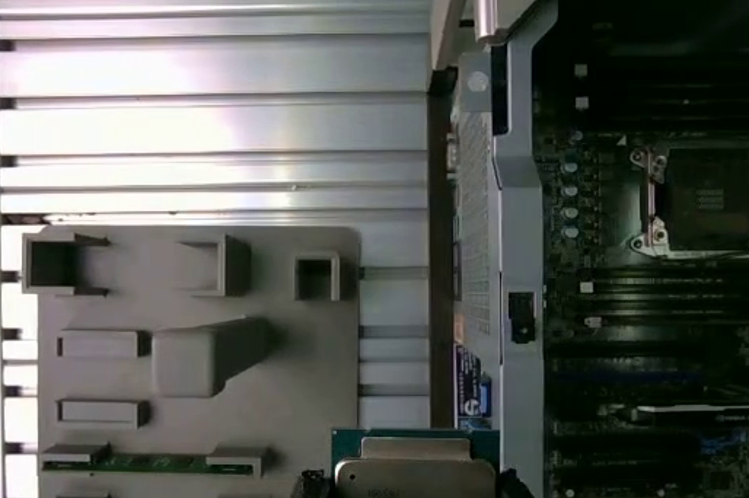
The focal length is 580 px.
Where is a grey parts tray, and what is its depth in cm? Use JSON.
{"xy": [197, 383], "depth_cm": 24.9}
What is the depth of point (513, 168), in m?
0.229
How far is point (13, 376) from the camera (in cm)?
39.8
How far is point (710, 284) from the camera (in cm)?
36.8
